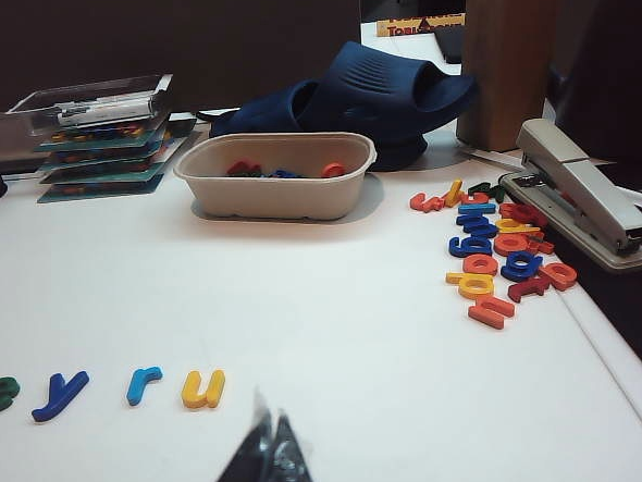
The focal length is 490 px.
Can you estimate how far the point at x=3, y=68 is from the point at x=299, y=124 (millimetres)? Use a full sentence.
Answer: Measured point to point, the point at x=299, y=124 and the point at x=3, y=68 are 445 mm apart.
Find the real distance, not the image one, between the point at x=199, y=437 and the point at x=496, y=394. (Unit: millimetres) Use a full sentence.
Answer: As the crow flies, the point at x=199, y=437 to the point at x=496, y=394 is 164 mm.
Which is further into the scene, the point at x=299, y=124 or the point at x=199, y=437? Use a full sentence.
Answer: Seen from the camera, of the point at x=299, y=124 and the point at x=199, y=437 the further one is the point at x=299, y=124.
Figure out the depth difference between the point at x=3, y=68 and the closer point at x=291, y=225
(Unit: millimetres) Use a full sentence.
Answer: Relative to the point at x=291, y=225, the point at x=3, y=68 is further back by 218 mm.
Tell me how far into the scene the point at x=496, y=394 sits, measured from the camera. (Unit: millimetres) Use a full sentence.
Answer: The camera sees the point at x=496, y=394 at a depth of 277 mm.
